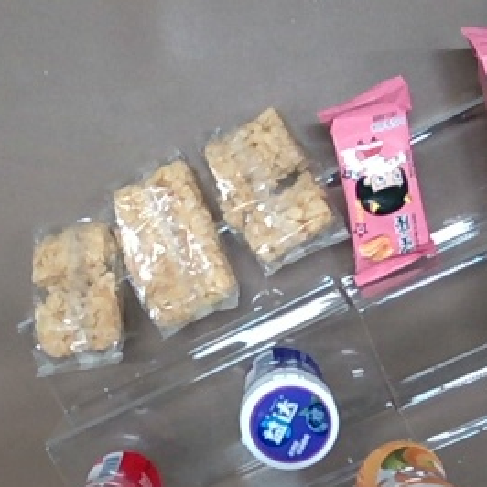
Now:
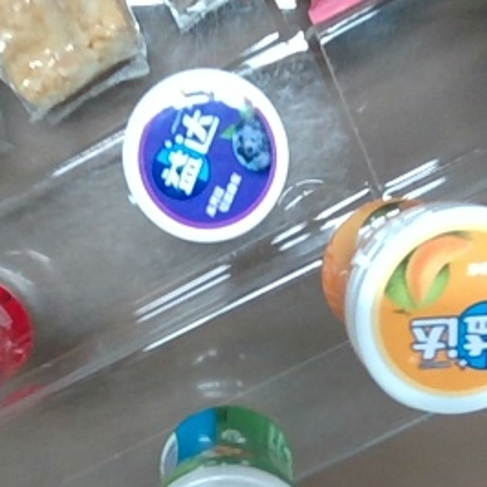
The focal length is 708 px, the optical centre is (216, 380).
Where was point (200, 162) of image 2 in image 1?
[286, 427]
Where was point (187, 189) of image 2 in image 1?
[277, 441]
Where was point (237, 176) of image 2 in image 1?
[307, 435]
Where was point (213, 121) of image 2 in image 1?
[294, 406]
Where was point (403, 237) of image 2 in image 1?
out of view
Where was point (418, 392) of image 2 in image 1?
out of view
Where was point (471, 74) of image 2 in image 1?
[468, 300]
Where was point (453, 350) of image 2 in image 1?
out of view
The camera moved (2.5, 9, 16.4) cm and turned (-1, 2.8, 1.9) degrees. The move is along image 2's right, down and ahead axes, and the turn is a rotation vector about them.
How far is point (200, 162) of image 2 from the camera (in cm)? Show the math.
Match in image 1: (286, 427)
Lens distortion: small
Corrected for the turn = (286, 427) rotated by (1, -2.8, -1.9) degrees = (252, 413)
Disparity in y = 413 − 162 = 251 px
Pixels from centre = 413 − 380 = 33 px
Depth = (focal length × move down − pixels from centre × move ahead) ÷ disparity = (708 × 9 − 33 × 16.4) ÷ 251 = (6372 − 541.2) ÷ 251 = 5830.8 ÷ 251 = 23.2 cm
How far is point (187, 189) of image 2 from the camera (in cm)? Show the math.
Match in image 1: (277, 441)
Lens distortion: small
Corrected for the turn = (277, 441) rotated by (1, -2.8, -1.9) degrees = (244, 427)
Disparity in y = 427 − 189 = 238 px
Pixels from centre = 427 − 380 = 47 px
Depth = (focal length × move down − pixels from centre × move ahead) ÷ disparity = (708 × 9 − 47 × 16.4) ÷ 238 = (6372 − 770.8) ÷ 238 = 5601.2 ÷ 238 = 23.5 cm
